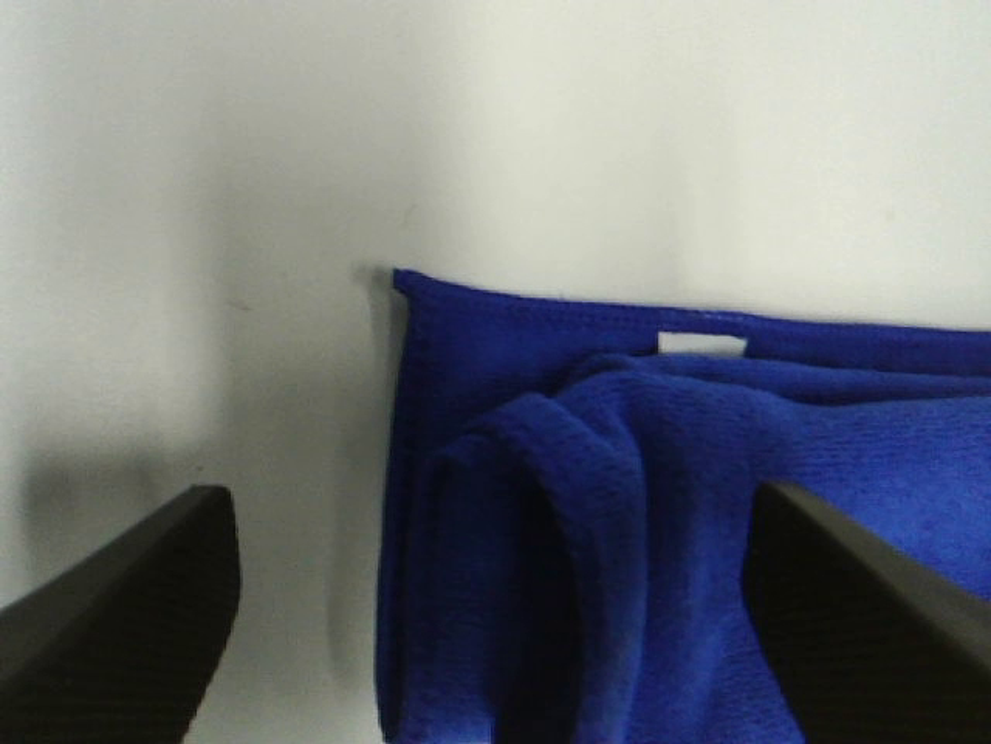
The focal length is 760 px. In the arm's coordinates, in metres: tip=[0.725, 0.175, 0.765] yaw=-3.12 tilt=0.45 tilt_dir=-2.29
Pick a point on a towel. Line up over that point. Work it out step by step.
Towel: at (620, 513)
Spot straight below the gripper: (462, 513)
Offset right in the image: about 0.022 m
Offset up in the image: about 0.003 m
Image right, in the arm's axes = (cos(yaw), sin(yaw)) = (cos(-3.12), sin(-3.12)) = (-1.000, -0.022)
Image up, in the arm's axes = (-sin(yaw), cos(yaw)) = (0.022, -1.000)
Move = offset right * image right + offset up * image up = 0.022 * (-1.000, -0.022) + 0.003 * (0.022, -1.000) = (-0.022, -0.003) m
Goal = tip + move = (0.725, 0.175) + (-0.022, -0.003) = (0.703, 0.172) m
Distance to move = sqrt((-0.022)^2 + (-0.003)^2) = 0.022 m
Lined up before moving (within 0.02 m)? 0.022 >= 0.02, so no
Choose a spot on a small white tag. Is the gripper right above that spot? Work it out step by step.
Small white tag: at (700, 343)
Spot straight below the gripper: (462, 513)
Offset right in the image: about 0.065 m
Offset up in the image: about 0.030 m
Image right, in the arm's axes = (cos(yaw), sin(yaw)) = (cos(-3.12), sin(-3.12)) = (-1.000, -0.022)
Image up, in the arm's axes = (-sin(yaw), cos(yaw)) = (0.022, -1.000)
Move = offset right * image right + offset up * image up = 0.065 * (-1.000, -0.022) + 0.030 * (0.022, -1.000) = (-0.064, -0.031) m
Goal = tip + move = (0.725, 0.175) + (-0.064, -0.031) = (0.661, 0.144) m
Distance to move = sqrt((-0.064)^2 + (-0.031)^2) = 0.071 m
Lined up (within 0.02 m)? 0.071 >= 0.02, so no
